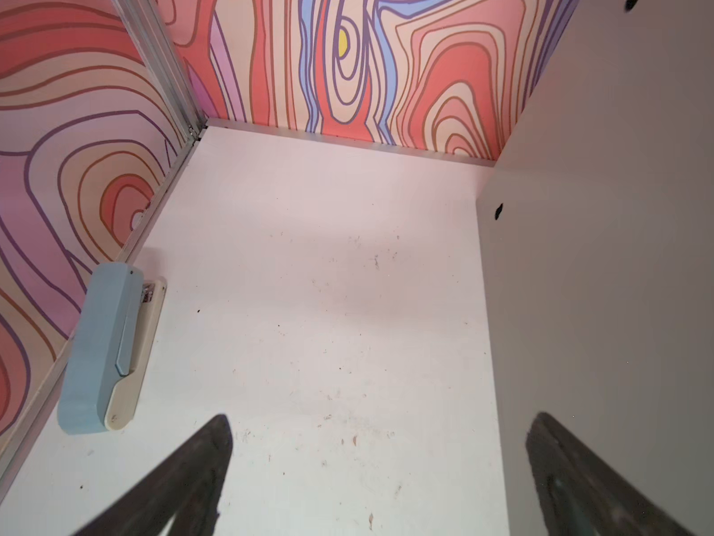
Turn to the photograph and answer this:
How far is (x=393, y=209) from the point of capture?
0.454 meters

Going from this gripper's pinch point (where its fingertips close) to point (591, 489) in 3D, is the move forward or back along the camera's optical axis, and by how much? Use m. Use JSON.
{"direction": "back", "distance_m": 0.030}

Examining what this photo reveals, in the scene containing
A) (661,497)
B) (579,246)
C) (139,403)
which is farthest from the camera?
(139,403)

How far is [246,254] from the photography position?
1.353 ft

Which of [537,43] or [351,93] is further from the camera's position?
[351,93]

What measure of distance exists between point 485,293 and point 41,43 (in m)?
0.559

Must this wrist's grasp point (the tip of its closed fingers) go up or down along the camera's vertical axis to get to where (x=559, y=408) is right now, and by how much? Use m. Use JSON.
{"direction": "down", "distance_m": 0.054}

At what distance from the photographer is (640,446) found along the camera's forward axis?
0.160 metres

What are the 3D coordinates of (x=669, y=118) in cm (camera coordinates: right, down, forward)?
(17.9, -8.0, 15.8)

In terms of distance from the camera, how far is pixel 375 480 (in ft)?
0.972

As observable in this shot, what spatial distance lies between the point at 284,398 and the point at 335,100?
1.402 ft

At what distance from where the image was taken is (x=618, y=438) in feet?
0.572

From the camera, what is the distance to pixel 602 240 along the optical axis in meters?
0.202

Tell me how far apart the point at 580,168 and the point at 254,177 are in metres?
0.424

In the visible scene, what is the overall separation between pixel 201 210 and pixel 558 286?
44.9 centimetres

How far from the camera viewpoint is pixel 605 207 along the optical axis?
0.201 metres

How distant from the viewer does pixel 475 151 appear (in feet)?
1.740

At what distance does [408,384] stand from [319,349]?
4.26 inches

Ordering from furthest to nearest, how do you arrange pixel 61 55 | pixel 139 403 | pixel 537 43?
pixel 537 43, pixel 61 55, pixel 139 403

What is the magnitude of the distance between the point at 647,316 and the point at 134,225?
0.606 metres

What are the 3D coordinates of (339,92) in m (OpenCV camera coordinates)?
(-0.027, -0.266, 0.485)

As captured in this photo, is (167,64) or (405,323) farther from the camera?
(167,64)

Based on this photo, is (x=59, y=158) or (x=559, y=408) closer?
(x=559, y=408)

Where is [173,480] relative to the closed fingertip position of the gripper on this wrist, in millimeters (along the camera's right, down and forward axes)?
(-48, -4, -22)

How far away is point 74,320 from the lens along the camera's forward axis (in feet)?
1.342

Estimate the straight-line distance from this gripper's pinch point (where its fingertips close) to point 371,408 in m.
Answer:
0.250

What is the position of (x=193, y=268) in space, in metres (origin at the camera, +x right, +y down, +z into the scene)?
(-0.208, 0.000, 0.402)
